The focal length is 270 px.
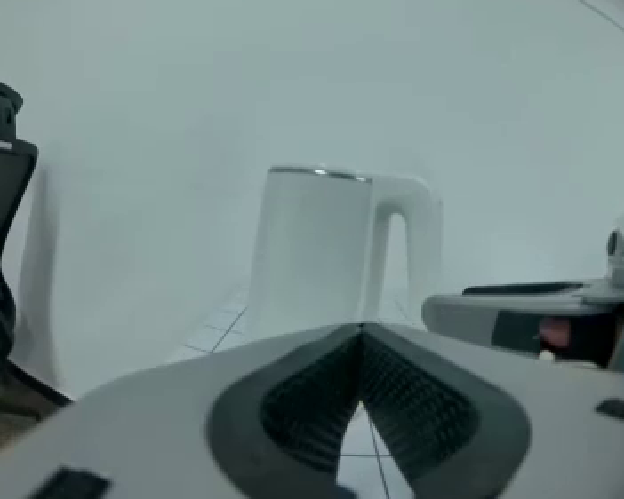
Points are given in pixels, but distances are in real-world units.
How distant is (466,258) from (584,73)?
0.83 metres

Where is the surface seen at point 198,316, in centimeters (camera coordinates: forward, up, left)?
(77.4, -20.0, 32.9)

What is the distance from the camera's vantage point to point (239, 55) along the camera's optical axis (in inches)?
23.99

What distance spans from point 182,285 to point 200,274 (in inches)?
2.72

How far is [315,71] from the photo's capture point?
606 mm

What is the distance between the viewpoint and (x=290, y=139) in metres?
0.65

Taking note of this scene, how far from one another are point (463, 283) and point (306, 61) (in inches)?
30.18

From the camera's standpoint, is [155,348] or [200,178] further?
[155,348]

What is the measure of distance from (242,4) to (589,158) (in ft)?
4.08

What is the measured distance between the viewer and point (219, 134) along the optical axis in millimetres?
661

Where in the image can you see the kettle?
[322, 249]

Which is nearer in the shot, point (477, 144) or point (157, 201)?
point (477, 144)

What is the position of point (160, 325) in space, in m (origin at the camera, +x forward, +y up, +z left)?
(0.792, -0.242, 0.459)

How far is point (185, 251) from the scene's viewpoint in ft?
2.41

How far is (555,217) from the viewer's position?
0.64 metres

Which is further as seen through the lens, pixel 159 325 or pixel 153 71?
pixel 159 325

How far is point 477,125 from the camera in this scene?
1.972ft

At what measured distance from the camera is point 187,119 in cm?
65.8
